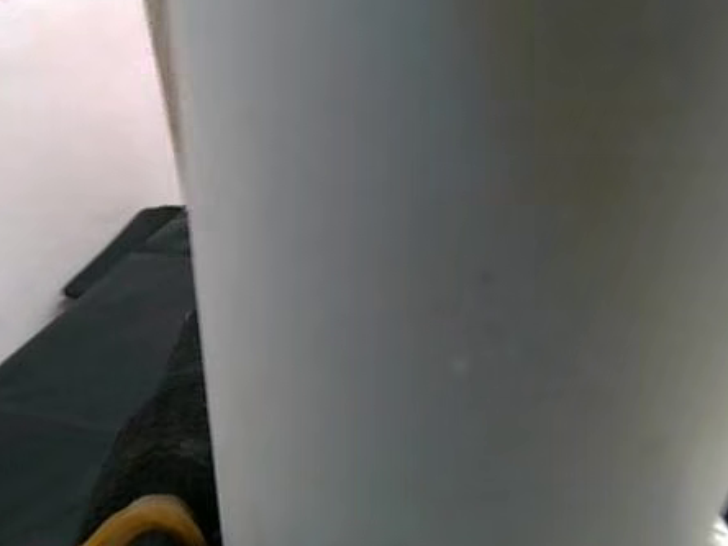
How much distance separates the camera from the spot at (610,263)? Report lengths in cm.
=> 4.7 centimetres.
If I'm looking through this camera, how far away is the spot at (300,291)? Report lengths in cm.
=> 5.0 centimetres.
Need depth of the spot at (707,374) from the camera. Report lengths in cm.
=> 5.3 centimetres.
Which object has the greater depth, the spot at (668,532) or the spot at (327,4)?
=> The spot at (668,532).
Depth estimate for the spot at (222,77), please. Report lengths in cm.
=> 4.7 centimetres.
